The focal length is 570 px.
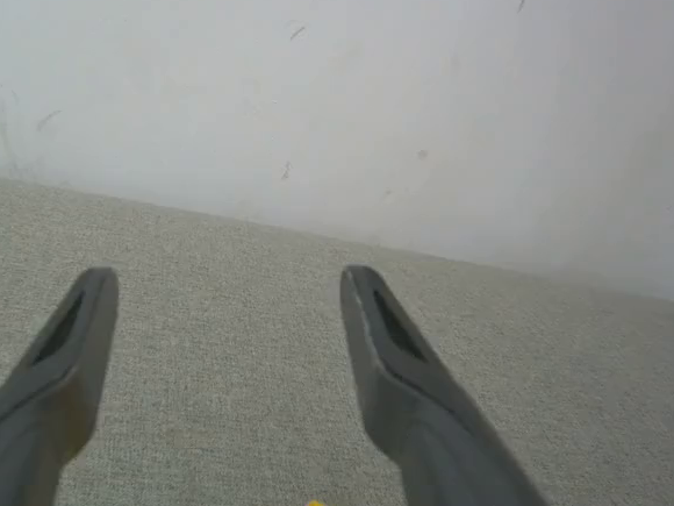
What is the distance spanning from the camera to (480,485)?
0.07 metres

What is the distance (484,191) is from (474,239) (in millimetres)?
59

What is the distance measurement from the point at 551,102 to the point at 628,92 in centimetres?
7.5

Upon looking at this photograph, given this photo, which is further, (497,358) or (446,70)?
(446,70)

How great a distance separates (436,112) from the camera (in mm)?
555

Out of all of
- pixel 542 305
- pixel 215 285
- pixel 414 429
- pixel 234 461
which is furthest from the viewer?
pixel 542 305

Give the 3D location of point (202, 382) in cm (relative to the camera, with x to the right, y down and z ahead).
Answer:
(-6.3, 6.0, 26.9)

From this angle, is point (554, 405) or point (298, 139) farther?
point (298, 139)

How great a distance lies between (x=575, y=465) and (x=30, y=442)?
29.8cm

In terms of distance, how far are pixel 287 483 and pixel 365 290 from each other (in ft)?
0.54

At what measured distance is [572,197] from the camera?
64.3 centimetres

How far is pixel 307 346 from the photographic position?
0.32 metres

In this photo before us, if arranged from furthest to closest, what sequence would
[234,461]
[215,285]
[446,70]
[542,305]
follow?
[446,70], [542,305], [215,285], [234,461]

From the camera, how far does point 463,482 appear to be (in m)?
0.07

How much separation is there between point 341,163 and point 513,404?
30.0cm

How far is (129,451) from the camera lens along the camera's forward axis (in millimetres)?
225

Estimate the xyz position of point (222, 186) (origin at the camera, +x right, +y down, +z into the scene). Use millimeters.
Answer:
(-114, -65, 560)

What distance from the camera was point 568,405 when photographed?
0.35m

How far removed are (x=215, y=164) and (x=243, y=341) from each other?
281mm

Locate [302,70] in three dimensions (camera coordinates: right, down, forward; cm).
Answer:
(-3.1, -16.3, 50.6)

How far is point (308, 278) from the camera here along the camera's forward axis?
38.7cm

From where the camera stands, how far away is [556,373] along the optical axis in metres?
0.38

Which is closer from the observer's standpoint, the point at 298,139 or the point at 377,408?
the point at 377,408
